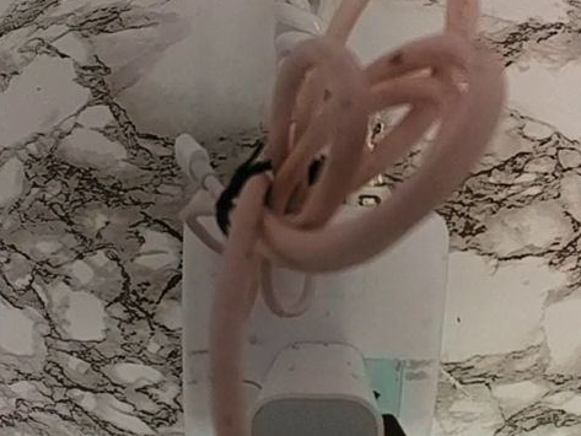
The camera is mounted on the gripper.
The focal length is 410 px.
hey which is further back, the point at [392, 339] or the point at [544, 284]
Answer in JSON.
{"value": "point at [544, 284]"}
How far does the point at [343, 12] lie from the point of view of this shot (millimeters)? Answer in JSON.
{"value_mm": 148}
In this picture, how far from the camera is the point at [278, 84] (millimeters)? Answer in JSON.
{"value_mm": 148}
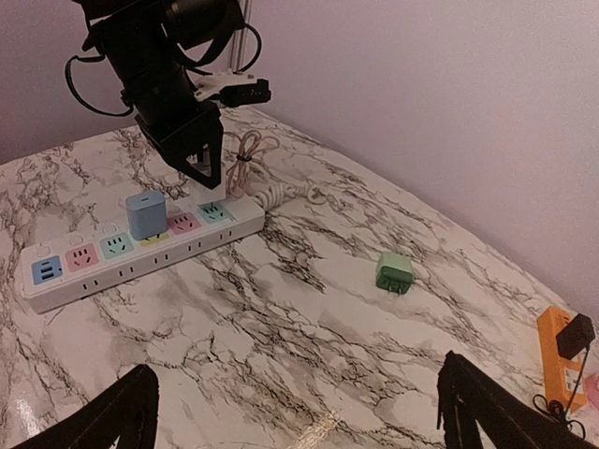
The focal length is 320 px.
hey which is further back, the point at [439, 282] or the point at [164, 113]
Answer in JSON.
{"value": "point at [439, 282]"}
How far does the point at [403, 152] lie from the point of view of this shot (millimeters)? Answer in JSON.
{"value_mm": 585}
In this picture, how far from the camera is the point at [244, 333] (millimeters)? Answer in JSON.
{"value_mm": 299}
